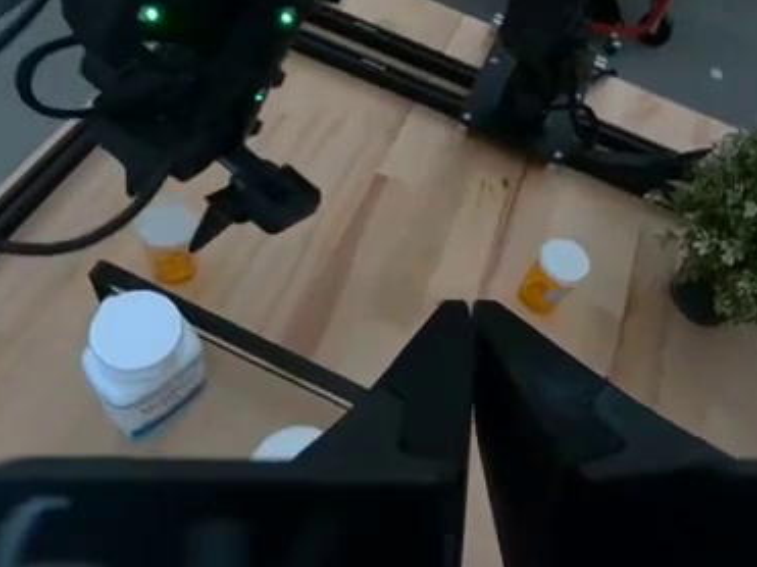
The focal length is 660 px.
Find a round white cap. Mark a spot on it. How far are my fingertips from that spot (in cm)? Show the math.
Where the fingertips would meet: pixel (477, 337), depth ~ 11.0 cm
Round white cap: pixel (137, 327), depth ~ 29.8 cm
Forward = object depth - fingertip depth = 29.8 - 11.0 = 18.8 cm
Right of the fingertips ~ -13.6 cm
Down from the fingertips ~ 2.9 cm
Total distance = sqrt(forward**2 + right**2 + down**2) = sqrt(18.8**2 + (-13.6)**2 + 2.9**2) = 23.4 cm
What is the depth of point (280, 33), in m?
0.387
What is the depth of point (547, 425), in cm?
6.6
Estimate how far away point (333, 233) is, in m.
0.625
